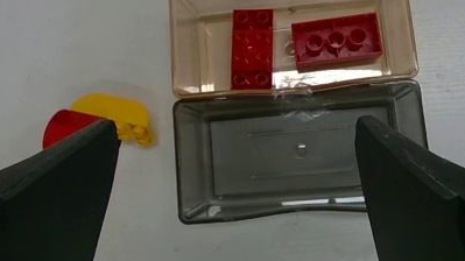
Q1. If the left and right halves of the photo were swapped, would the part of the tan tray seen at (x=397, y=7) end up in the right half?
A1. no

Q2. To centre the tan tray seen at (x=397, y=7) in the frame, would a left or right pan of the camera help?
A2. right

